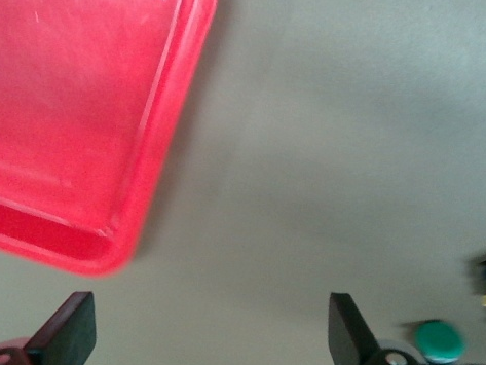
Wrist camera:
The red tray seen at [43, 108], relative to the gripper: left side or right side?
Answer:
left
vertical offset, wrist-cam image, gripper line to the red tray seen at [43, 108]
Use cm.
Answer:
up: 9.4
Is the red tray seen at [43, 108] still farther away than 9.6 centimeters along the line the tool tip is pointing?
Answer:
yes
